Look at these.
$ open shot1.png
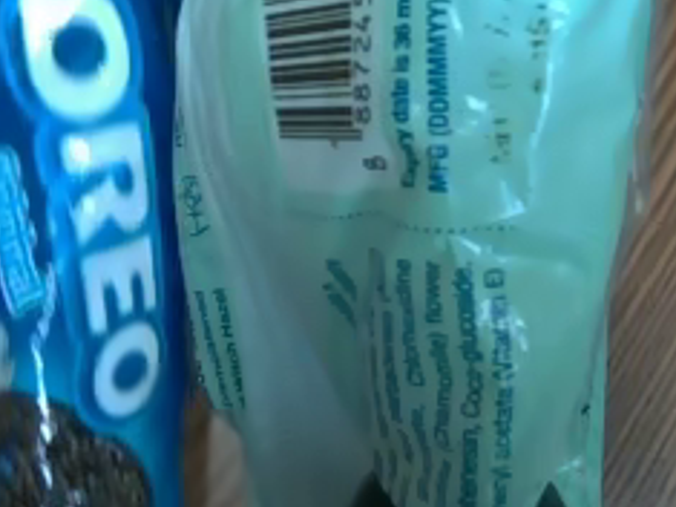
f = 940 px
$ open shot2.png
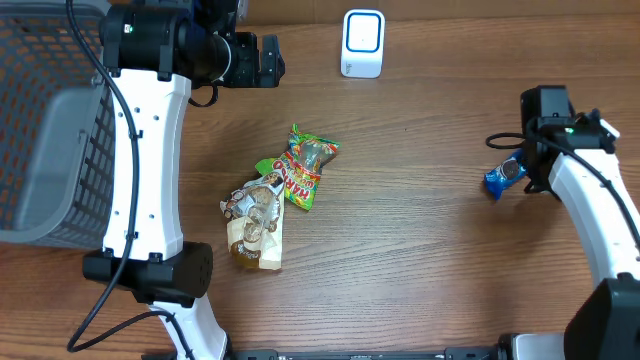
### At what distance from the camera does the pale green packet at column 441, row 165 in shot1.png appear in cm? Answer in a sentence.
Looking through the camera, the pale green packet at column 441, row 165 in shot1.png is about 7.9 centimeters away.

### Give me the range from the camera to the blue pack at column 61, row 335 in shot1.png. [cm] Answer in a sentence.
The distance between the lens and the blue pack at column 61, row 335 in shot1.png is 18.7 centimeters.

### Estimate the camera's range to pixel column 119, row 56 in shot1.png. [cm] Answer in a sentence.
Measured from the camera, pixel column 119, row 56 in shot1.png is 19.1 centimeters away.

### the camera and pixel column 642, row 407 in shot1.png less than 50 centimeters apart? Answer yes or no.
yes

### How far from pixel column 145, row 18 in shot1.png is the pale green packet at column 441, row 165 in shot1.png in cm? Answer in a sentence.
As the crow flies, the pale green packet at column 441, row 165 in shot1.png to pixel column 145, row 18 in shot1.png is 13.2 centimeters.

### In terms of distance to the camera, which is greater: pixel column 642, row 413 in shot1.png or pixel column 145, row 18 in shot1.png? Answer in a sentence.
Between pixel column 145, row 18 in shot1.png and pixel column 642, row 413 in shot1.png, the one that lies farther from the camera is pixel column 642, row 413 in shot1.png.

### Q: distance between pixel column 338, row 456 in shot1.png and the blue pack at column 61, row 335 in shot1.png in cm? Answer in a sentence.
Measured point to point, pixel column 338, row 456 in shot1.png and the blue pack at column 61, row 335 in shot1.png are 10.2 centimeters apart.

